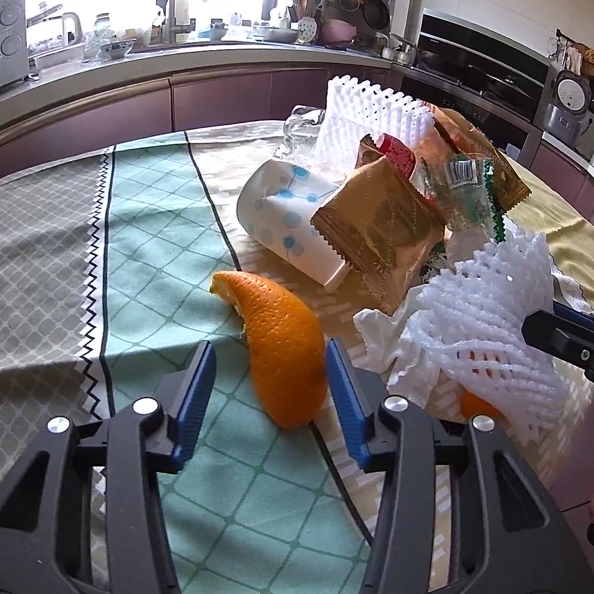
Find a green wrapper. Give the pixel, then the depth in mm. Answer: [470, 192], 151mm
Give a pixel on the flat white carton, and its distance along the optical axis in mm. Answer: not in frame
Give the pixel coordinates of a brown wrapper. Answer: [380, 231]
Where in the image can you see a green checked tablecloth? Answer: [147, 257]
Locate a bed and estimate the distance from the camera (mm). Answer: not in view
